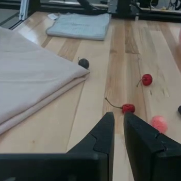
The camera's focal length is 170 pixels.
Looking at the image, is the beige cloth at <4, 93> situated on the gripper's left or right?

left

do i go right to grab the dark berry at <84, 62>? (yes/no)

no

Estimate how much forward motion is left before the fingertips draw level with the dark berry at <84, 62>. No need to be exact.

0.28m

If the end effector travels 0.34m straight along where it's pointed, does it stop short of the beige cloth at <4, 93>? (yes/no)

no

